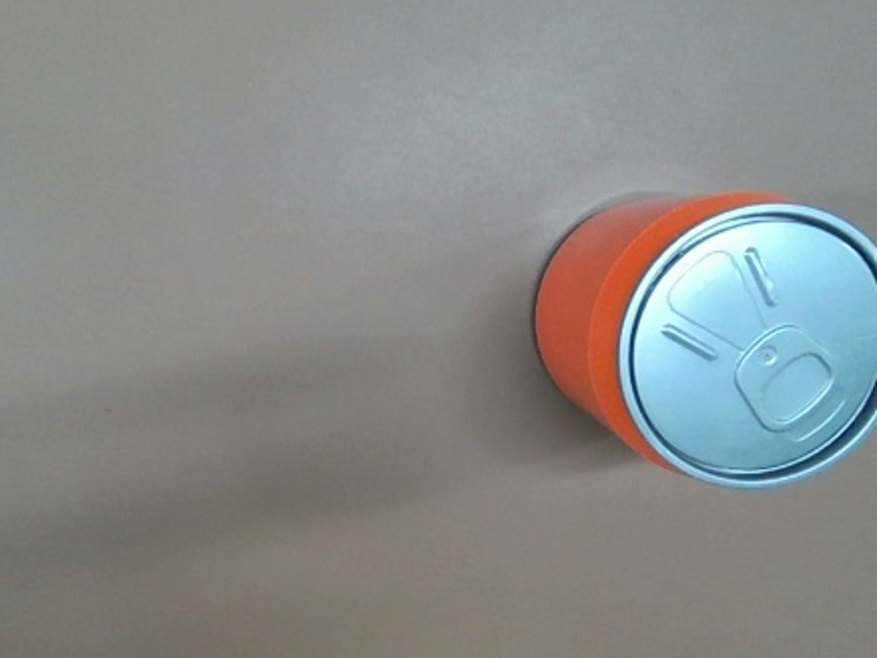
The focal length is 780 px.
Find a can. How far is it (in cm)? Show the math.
Pixel: (727, 327)
Endpoints: (722, 193), (722, 484)
Apparent size = 484 − 193 = 291 px
True size ≈ 16.7 cm
Depth = focal length × true size / apparent size = 780 × 16.7 / 291 = 44.8 cm
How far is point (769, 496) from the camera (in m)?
0.666
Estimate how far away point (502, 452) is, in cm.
66.0
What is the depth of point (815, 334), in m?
0.432
